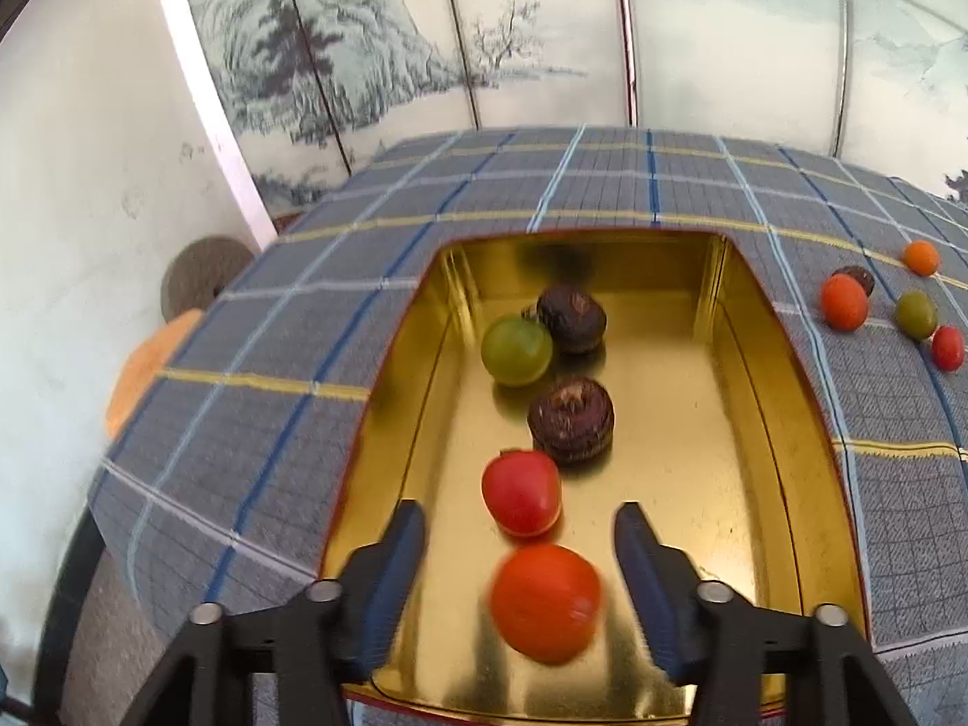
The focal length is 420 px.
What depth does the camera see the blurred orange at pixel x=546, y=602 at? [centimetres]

Around 12.1 cm.

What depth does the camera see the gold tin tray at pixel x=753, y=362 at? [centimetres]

Around 19.0 cm.

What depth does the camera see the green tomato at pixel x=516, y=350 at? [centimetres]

Around 19.9 cm.

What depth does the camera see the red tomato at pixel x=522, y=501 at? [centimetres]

Around 15.2 cm.

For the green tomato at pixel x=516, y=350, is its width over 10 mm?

Yes.

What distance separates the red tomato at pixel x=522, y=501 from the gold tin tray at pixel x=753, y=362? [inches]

Around 5.4 in.

